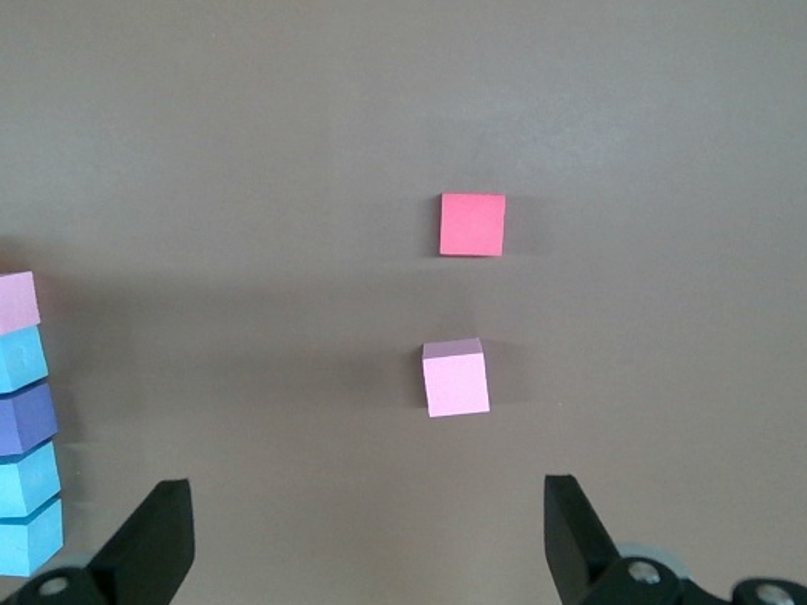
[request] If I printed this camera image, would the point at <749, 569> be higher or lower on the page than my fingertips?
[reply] In the camera image, the point at <749, 569> appears lower than the fingertips.
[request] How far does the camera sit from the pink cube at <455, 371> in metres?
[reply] 0.588 meters or so.
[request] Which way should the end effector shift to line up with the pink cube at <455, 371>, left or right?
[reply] right
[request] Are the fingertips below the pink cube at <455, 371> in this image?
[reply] Yes.
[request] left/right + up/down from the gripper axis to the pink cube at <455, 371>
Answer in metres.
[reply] Go 0.060 meters right and 0.089 meters down.
